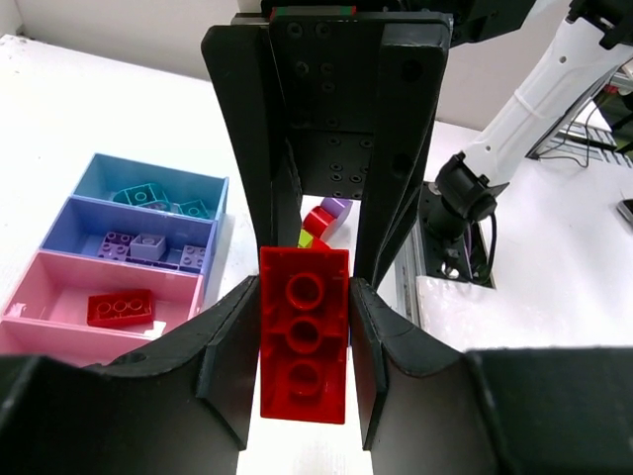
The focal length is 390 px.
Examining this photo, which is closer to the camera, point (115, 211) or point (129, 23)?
point (115, 211)

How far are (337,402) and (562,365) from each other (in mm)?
117

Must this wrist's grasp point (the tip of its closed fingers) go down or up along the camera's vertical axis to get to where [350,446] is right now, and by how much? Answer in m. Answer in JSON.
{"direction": "down", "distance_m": 0.207}

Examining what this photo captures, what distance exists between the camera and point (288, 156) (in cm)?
17.5

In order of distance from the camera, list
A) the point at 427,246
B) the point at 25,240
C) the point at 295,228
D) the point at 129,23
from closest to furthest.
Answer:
the point at 295,228 < the point at 25,240 < the point at 427,246 < the point at 129,23

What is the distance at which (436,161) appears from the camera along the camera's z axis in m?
0.740

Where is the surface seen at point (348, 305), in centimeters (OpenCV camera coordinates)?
(1.0, 2.2, 13.7)

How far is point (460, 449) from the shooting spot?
0.136 feet

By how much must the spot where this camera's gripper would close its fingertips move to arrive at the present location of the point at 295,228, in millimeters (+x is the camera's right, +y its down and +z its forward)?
(-6, -24, 45)

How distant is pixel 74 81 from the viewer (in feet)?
2.098

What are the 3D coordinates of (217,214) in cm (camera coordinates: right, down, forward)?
(-12.2, -3.4, 46.3)

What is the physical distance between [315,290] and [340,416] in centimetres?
4.6

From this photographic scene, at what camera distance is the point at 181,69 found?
0.762 metres

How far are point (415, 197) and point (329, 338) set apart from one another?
8.3cm

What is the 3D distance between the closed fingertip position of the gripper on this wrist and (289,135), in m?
0.069

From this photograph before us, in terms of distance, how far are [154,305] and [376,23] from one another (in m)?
0.416

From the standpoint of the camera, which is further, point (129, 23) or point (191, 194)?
point (129, 23)

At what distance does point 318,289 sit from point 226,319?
0.045 meters

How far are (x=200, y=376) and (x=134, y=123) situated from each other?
646 mm

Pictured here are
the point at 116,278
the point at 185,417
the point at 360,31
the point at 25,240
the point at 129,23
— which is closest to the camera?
the point at 185,417

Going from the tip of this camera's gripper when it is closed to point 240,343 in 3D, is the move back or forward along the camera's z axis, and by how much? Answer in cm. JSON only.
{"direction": "back", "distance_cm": 4.2}

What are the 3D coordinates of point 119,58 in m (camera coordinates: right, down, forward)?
(-0.392, -0.360, 0.750)

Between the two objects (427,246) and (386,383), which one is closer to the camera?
(386,383)

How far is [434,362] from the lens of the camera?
0.069 m

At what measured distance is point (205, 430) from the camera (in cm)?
7.6

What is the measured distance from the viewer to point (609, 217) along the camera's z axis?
0.780 meters

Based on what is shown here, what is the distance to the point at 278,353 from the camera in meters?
0.142
